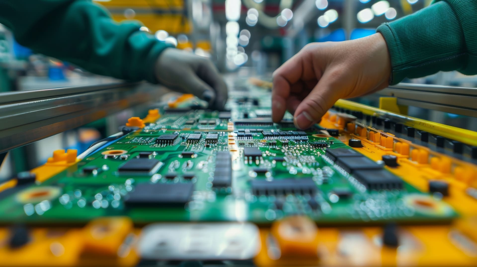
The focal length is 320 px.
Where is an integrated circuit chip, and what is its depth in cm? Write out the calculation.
Location: (160, 194)
Opposite edges: (125, 198), (192, 190)
Size in the image = √((192 - 125)² + (198 - 190)²) = 67 px
Physical size ≈ 3.4 cm
Depth = focal length · physical size / size in the image = 320 · 3.4 / 67 = 16.2 cm
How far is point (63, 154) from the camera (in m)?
0.216
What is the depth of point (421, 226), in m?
0.149
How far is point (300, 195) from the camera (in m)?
0.171
